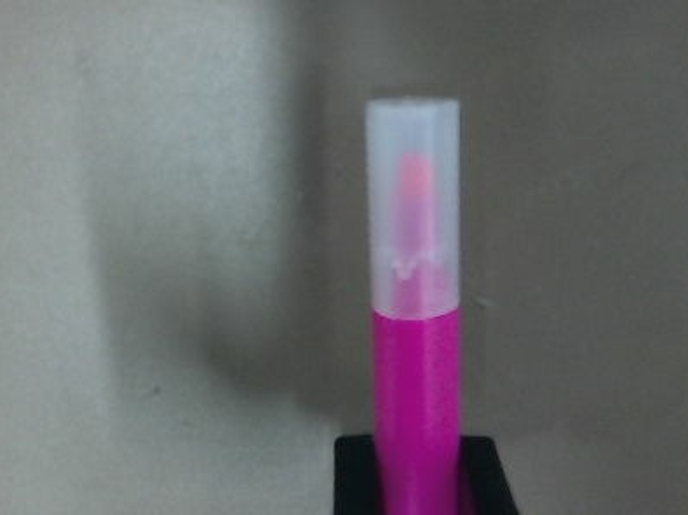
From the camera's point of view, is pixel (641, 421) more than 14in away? No.
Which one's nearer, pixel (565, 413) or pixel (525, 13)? Pixel (525, 13).
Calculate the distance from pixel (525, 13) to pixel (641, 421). 3.4in.
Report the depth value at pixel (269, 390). 6.6in.
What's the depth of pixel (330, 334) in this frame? 6.5in.
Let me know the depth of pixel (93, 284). 6.3in.
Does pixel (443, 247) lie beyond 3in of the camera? Yes.
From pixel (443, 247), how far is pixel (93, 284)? 2.8in.
